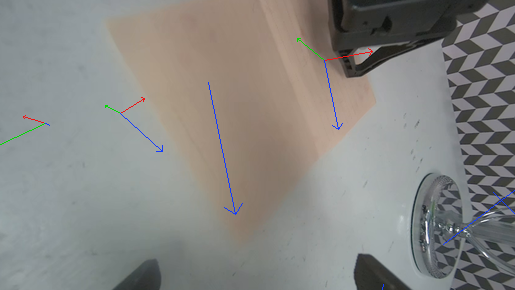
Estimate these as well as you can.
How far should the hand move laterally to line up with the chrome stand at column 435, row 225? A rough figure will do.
26 cm right.

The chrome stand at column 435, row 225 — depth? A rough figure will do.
27 cm.

